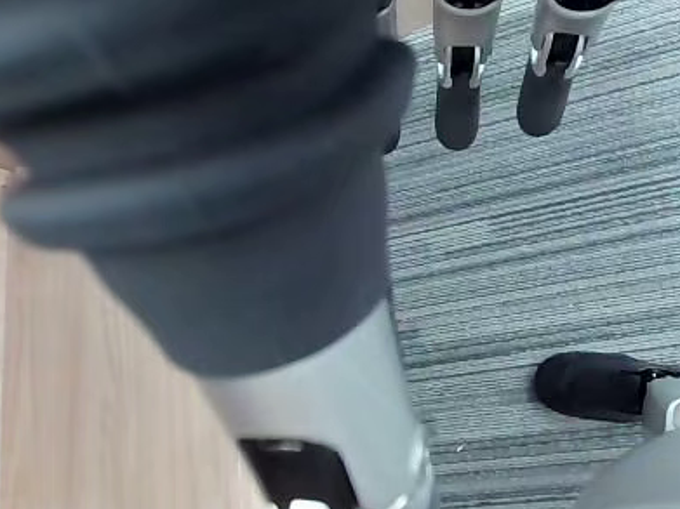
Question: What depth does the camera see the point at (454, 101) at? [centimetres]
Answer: 17.7 cm

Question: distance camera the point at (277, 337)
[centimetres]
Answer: 6.7 cm

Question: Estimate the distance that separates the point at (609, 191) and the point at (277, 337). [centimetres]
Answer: 57.9 cm

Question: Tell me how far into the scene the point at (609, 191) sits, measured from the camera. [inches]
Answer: 21.8 in

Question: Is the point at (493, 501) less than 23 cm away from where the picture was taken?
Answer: No

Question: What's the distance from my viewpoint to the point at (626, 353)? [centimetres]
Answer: 52.1 cm

